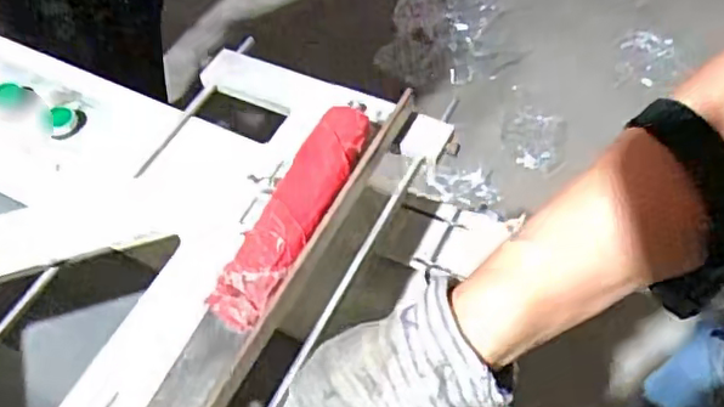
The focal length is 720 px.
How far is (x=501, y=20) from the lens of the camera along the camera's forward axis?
1701 millimetres

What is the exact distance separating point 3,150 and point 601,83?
4.474 ft

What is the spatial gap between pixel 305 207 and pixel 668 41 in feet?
4.997

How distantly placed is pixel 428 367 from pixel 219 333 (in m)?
0.107

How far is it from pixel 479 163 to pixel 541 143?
6.24 inches

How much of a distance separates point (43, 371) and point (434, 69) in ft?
4.132

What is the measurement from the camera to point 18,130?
59.3cm

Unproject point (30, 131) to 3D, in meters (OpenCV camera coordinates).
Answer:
(-0.277, -0.060, 0.594)

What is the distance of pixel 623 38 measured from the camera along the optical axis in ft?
5.532

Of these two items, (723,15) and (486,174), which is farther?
(723,15)

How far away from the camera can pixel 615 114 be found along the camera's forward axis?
1561 millimetres

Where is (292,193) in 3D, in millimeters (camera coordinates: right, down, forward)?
(-37, -5, 383)

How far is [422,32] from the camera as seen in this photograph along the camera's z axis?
1.715 meters

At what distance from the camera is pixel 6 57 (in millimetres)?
636

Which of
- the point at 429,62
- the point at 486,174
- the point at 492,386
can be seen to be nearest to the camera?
the point at 492,386

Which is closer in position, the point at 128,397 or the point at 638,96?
the point at 128,397

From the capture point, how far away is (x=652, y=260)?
332mm

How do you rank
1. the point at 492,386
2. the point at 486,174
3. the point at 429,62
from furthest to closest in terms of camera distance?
1. the point at 429,62
2. the point at 486,174
3. the point at 492,386

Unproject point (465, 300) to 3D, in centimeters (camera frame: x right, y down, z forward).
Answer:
(4.8, 4.5, 33.5)

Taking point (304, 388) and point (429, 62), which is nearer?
point (304, 388)

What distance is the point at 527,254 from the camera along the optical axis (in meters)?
0.332

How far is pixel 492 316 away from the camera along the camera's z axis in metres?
0.331

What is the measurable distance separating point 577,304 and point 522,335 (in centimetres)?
3.0
